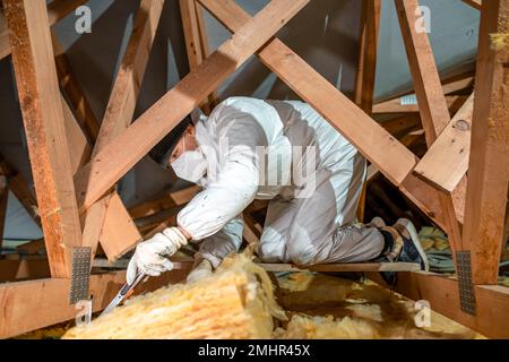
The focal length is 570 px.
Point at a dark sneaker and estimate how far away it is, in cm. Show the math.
Position in the image: (403, 249)
Endpoints: (394, 284), (408, 220)
Apparent size = sqrt((408 - 394)**2 + (284 - 220)**2) = 66 px
Physical size ~ 27.6 cm
Distance from the camera = focal length * physical size / apparent size = 570 * 27.6 / 66 = 238.4 cm
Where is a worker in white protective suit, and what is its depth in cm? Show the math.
Position in the image: (277, 177)
Endpoints: (157, 158), (413, 226)
Apparent size = sqrt((413 - 157)**2 + (226 - 158)**2) = 265 px
Physical size ~ 105.6 cm
Distance from the camera = focal length * physical size / apparent size = 570 * 105.6 / 265 = 227.1 cm
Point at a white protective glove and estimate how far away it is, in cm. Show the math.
Position in the image: (155, 253)
Endpoints: (127, 278), (181, 232)
Apparent size = sqrt((181 - 127)**2 + (278 - 232)**2) = 71 px
Physical size ~ 23.3 cm
Distance from the camera = focal length * physical size / apparent size = 570 * 23.3 / 71 = 187.1 cm
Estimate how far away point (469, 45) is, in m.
2.570
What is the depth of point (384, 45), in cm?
257.0
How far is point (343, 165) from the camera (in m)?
2.383
